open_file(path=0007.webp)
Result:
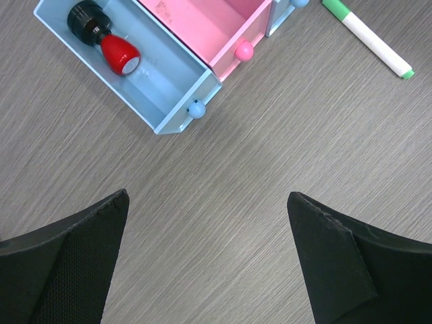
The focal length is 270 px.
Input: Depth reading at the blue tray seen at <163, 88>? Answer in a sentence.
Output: Judging by eye, the blue tray seen at <163, 88> is 12.1 in from the camera.
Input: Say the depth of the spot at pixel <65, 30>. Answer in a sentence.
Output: The picture puts the spot at pixel <65, 30> at a depth of 10.9 in.
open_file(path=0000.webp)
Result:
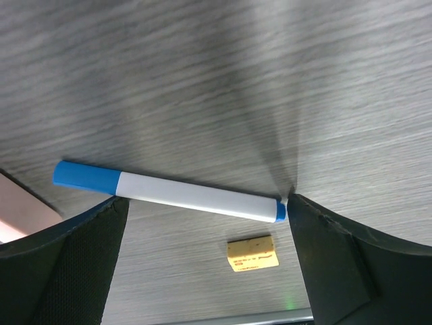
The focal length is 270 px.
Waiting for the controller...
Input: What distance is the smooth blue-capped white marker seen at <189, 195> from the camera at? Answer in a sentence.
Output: In this image, the depth of the smooth blue-capped white marker seen at <189, 195> is roughly 5.5 in.
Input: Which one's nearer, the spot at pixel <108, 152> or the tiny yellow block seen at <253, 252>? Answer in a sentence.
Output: Between the spot at pixel <108, 152> and the tiny yellow block seen at <253, 252>, the one more in the foreground is the spot at pixel <108, 152>.
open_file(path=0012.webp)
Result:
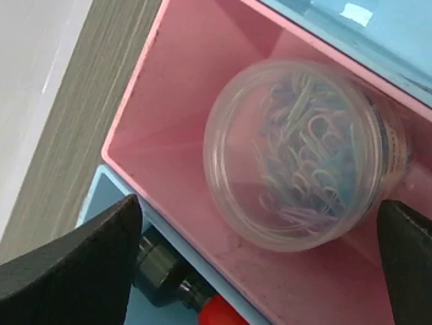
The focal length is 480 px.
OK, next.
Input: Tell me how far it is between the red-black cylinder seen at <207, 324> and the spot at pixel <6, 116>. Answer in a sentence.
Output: A string stretched from the red-black cylinder seen at <207, 324> to the spot at pixel <6, 116> would measure 7.4 in.
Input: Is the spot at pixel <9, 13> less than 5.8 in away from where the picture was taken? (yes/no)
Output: no
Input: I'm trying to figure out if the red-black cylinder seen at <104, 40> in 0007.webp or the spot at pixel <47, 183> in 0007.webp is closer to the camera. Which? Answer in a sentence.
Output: From the camera's viewpoint, the closer of the red-black cylinder seen at <104, 40> in 0007.webp and the spot at pixel <47, 183> in 0007.webp is the red-black cylinder seen at <104, 40> in 0007.webp.
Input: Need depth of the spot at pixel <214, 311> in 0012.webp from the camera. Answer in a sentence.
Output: The spot at pixel <214, 311> in 0012.webp sits 8.0 in from the camera.
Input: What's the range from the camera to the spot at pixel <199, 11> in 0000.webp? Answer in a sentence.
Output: The picture puts the spot at pixel <199, 11> in 0000.webp at a depth of 3.4 in.
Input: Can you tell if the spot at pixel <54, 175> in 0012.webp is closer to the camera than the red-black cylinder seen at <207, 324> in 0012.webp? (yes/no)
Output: no
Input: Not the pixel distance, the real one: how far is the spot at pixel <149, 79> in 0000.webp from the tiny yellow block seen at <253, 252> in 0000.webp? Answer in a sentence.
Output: A straight line from the spot at pixel <149, 79> in 0000.webp to the tiny yellow block seen at <253, 252> in 0000.webp would be 5.0 in long.
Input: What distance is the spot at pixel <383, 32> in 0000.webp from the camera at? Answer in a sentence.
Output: The spot at pixel <383, 32> in 0000.webp is at a depth of 3.6 in.
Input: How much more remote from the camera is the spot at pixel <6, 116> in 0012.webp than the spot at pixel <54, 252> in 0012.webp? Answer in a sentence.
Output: The difference in camera distance, the spot at pixel <6, 116> in 0012.webp minus the spot at pixel <54, 252> in 0012.webp, is 8.0 in.
